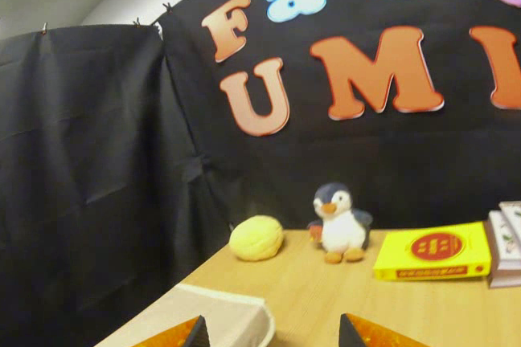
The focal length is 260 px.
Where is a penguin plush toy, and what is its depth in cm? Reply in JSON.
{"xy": [342, 224], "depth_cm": 68.7}
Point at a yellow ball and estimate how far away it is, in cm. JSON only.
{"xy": [256, 238], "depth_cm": 76.8}
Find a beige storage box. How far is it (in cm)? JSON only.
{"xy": [231, 330], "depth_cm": 29.7}
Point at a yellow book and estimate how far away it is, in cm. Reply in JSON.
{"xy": [433, 251], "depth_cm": 52.0}
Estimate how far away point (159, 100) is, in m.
1.080
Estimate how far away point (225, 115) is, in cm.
104.8
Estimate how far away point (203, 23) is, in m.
0.859
